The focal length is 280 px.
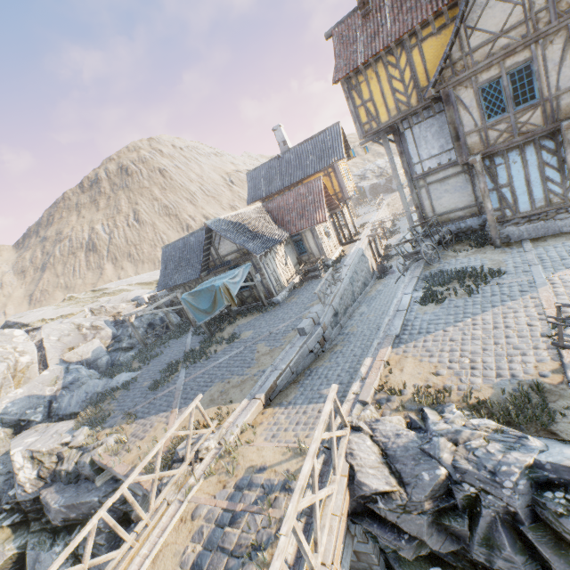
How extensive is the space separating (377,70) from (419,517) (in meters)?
16.9

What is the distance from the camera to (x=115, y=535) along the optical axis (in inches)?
410

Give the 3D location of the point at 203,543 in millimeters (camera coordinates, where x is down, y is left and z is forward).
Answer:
(5011, 1578, 5520)

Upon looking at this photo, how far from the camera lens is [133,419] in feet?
37.4

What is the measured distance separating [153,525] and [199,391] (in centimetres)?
544

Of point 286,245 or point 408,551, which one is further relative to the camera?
point 286,245

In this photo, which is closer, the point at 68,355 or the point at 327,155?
the point at 68,355

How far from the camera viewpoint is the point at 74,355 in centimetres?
2030

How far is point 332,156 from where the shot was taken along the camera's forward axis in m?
23.7

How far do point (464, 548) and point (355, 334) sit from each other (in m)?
8.27

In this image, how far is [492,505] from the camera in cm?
463

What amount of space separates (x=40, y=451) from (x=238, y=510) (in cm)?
1068

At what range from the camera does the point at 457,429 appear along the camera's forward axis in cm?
524

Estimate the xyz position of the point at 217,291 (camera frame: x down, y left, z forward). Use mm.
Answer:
(356, 3585, 15195)

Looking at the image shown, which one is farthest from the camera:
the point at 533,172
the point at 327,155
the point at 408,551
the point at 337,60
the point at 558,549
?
the point at 327,155

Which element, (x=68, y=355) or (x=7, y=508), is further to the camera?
(x=68, y=355)

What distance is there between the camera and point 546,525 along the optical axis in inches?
171

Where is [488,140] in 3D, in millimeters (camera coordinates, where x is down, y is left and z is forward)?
(-5757, -8095, 11336)

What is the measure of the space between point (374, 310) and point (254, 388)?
8.86 metres

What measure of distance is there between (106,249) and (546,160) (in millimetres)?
84808

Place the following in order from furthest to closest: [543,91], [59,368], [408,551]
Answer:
[59,368] → [543,91] → [408,551]

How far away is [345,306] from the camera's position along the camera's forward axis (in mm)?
16266

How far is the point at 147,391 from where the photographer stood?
13.9 metres
